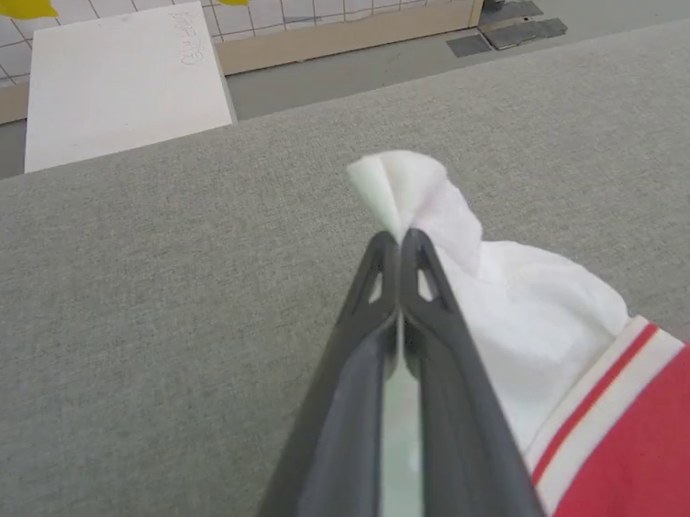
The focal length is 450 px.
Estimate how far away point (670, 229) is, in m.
0.202
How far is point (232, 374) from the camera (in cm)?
16.3
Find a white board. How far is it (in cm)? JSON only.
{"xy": [118, 82], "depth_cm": 54.8}
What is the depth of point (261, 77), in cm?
77.9
